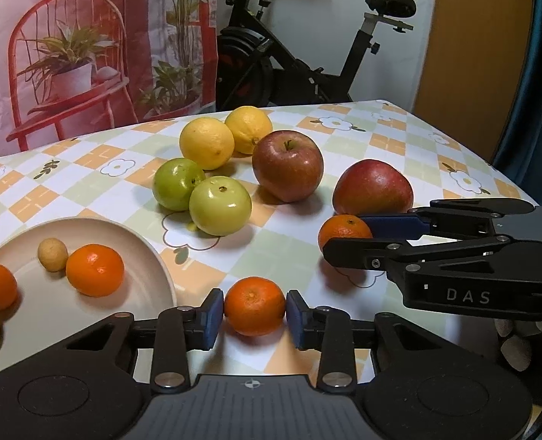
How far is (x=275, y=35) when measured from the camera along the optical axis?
4.408 ft

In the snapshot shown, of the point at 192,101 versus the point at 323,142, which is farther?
the point at 192,101

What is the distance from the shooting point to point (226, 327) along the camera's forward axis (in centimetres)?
16.9

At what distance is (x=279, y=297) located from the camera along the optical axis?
0.15 m

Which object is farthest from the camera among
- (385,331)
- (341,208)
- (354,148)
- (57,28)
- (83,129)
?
(83,129)

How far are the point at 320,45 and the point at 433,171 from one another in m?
1.26

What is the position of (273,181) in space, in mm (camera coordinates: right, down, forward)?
(2, -33, 244)

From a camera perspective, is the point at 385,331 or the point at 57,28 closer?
the point at 385,331

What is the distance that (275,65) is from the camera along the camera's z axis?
124.9 centimetres

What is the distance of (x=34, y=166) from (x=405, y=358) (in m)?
0.46

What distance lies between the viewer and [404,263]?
0.13 metres

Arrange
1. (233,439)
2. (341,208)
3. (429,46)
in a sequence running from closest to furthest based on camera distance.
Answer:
(233,439), (341,208), (429,46)

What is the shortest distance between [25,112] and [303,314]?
83.2 cm

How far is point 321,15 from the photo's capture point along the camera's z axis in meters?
1.18

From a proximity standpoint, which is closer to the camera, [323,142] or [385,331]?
[385,331]

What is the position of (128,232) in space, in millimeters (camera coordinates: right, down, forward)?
(-101, 8, 186)

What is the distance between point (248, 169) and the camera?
0.31m

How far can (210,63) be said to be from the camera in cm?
114.6

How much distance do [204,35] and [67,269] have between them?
1223 mm

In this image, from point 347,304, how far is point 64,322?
19.8 cm

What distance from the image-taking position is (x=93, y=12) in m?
0.55

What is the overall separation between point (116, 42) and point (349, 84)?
3.046 feet

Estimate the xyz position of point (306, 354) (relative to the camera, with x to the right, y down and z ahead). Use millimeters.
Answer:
(22, 82, 160)
